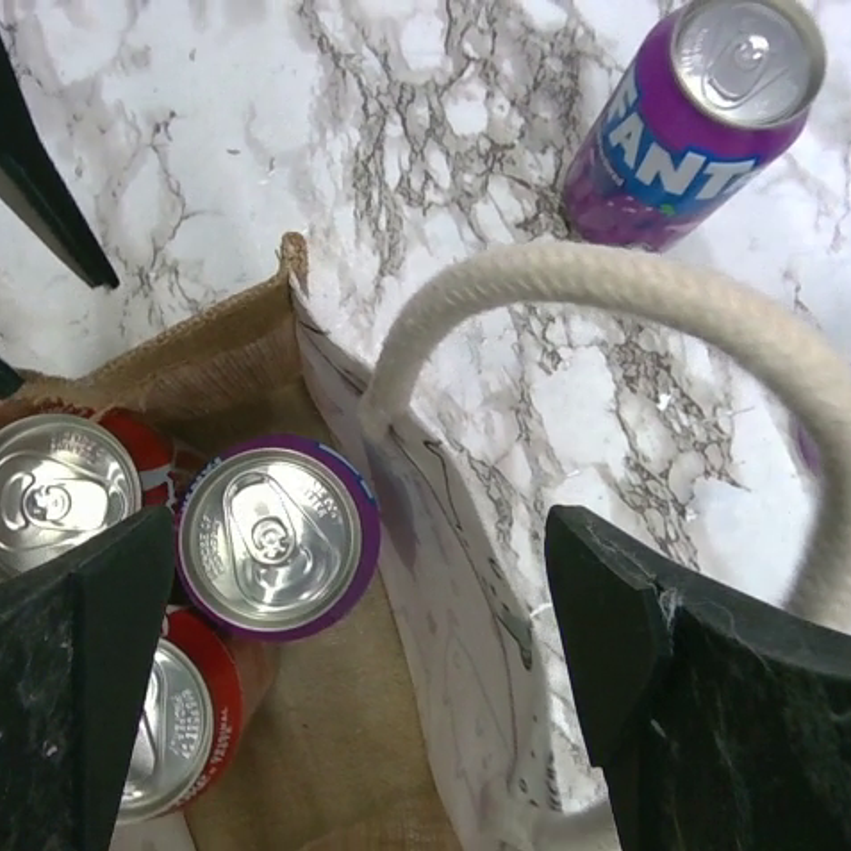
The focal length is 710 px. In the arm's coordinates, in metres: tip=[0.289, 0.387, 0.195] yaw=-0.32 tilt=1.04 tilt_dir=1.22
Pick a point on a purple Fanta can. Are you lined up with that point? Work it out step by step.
Purple Fanta can: at (712, 99)
Spot straight below the gripper: (355, 525)
Gap right in the image ≈ 0.121 m
Gap up in the image ≈ 0.140 m
Image right, in the arm's axes = (cos(yaw), sin(yaw)) = (cos(-0.32), sin(-0.32)) = (0.949, -0.315)
Image up, in the arm's axes = (-sin(yaw), cos(yaw)) = (0.315, 0.949)
Move = gap right · image right + gap up · image up = 0.121 · (0.949, -0.315) + 0.140 · (0.315, 0.949) = (0.159, 0.095) m
Target = tip + move = (0.289, 0.387) + (0.159, 0.095) = (0.448, 0.482) m
Distance to move = √(0.159² + 0.095²) = 0.185 m
Lined up (within 0.02 m)? 0.185 ≥ 0.02, so no
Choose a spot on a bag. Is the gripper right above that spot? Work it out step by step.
Bag: at (216, 382)
Spot straight below the gripper: (355, 525)
Gap right in the image ≈ -0.045 m
Gap up in the image ≈ 0.047 m
Image right, in the arm's axes = (cos(yaw), sin(yaw)) = (cos(-0.32), sin(-0.32)) = (0.949, -0.315)
Image up, in the arm's axes = (-sin(yaw), cos(yaw)) = (0.315, 0.949)
Move = gap right · image right + gap up · image up = -0.045 · (0.949, -0.315) + 0.047 · (0.315, 0.949) = (-0.028, 0.059) m
Target = tip + move = (0.289, 0.387) + (-0.028, 0.059) = (0.261, 0.446) m
Distance to move = √((-0.028)² + 0.059²) = 0.065 m
Lined up (within 0.02 m)? 0.065 ≥ 0.02, so no
